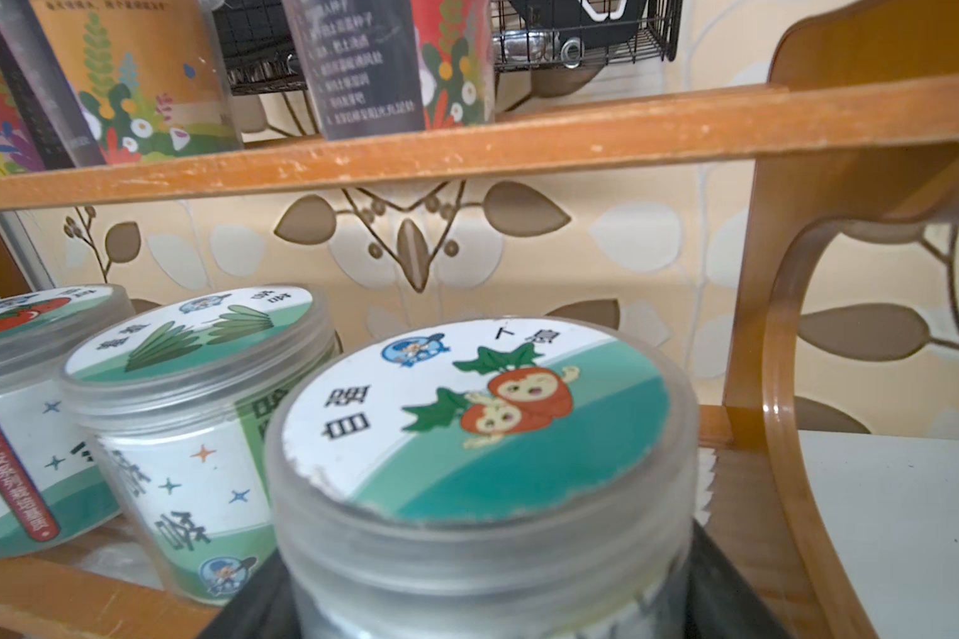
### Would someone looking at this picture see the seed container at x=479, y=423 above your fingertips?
yes

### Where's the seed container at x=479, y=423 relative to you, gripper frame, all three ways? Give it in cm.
0.1 cm left, then 4.3 cm up, then 1.1 cm back

